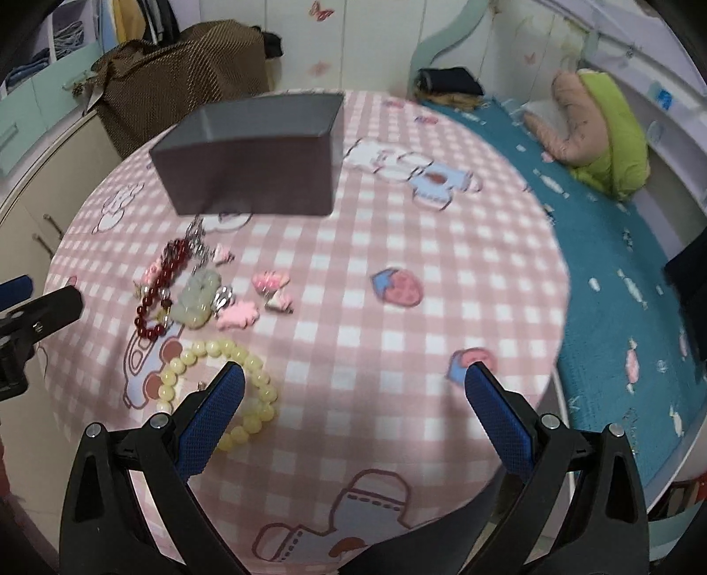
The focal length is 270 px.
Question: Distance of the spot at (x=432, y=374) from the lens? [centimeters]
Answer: 13.6

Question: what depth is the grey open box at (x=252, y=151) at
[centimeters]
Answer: 14.9

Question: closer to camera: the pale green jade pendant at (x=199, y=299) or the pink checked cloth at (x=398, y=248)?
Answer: pale green jade pendant

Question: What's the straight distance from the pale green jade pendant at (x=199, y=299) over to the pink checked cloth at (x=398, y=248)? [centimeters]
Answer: 13.5

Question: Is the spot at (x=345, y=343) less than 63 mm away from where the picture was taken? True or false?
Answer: false

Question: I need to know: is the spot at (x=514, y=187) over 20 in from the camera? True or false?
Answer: false

